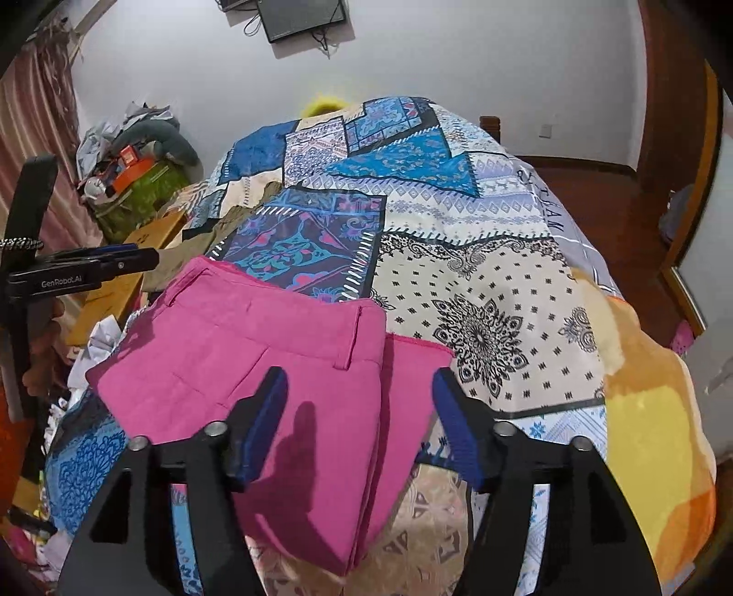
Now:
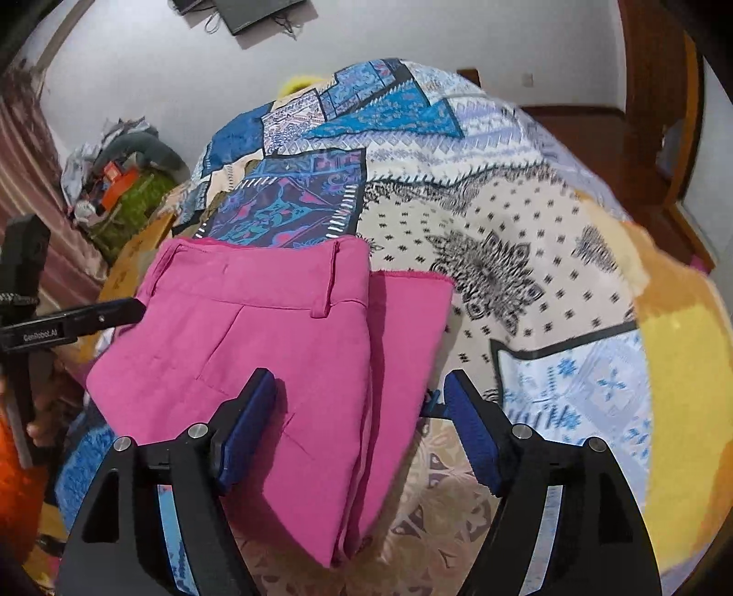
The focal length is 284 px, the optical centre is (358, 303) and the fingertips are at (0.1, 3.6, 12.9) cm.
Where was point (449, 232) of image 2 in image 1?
[453, 296]
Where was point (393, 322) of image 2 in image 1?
[399, 382]
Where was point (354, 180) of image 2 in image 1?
[372, 227]
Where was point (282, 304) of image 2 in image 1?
[305, 352]
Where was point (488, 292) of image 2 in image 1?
[480, 357]
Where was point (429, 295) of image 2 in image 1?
[432, 363]
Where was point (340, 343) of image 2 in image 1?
[356, 396]
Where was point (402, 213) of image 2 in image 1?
[413, 272]
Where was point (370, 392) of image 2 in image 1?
[377, 442]
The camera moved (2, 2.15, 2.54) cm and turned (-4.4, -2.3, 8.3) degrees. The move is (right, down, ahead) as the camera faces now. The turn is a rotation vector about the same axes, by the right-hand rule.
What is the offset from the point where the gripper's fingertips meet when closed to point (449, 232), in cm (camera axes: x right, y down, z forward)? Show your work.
In image 1: (453, 296)
Lens distortion: too large to triangulate
Depth ≈ 23.4 cm
Right of the camera ≈ 8.0 cm
Down from the camera ≈ -6.2 cm
From the fingertips = (right, down, depth) − fingertips = (8.0, -6.2, 23.4) − (0.1, 3.6, 12.9) = (7.9, -9.8, 10.5) cm
Between the fingers? no
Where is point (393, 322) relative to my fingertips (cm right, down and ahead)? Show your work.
In image 1: (399, 382)
Lens distortion: too large to triangulate
Depth ≈ 13.9 cm
Right of the camera = (x − centre x) × depth ÷ focal length = (393 − 358) × 13.9 ÷ 284 = 1.7 cm
Down from the camera = (y − centre y) × depth ÷ focal length = (322 − 303) × 13.9 ÷ 284 = 0.9 cm
From the fingertips = (right, down, depth) − fingertips = (1.7, 0.9, 13.9) − (0.1, 3.6, 12.9) = (1.6, -2.7, 1.0) cm
Between the fingers? no
